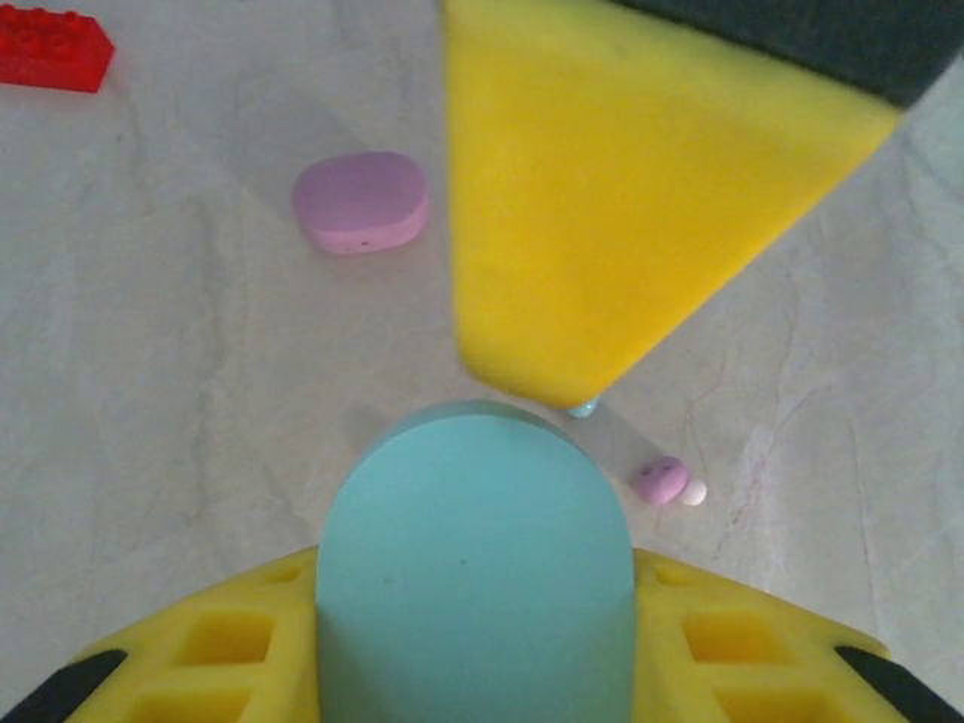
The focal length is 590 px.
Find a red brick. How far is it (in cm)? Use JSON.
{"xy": [53, 48], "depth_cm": 28.9}
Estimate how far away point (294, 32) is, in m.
0.32
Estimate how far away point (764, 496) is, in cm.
23.9
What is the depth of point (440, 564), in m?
0.07
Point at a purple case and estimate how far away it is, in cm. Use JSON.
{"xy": [362, 201], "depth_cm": 25.7}
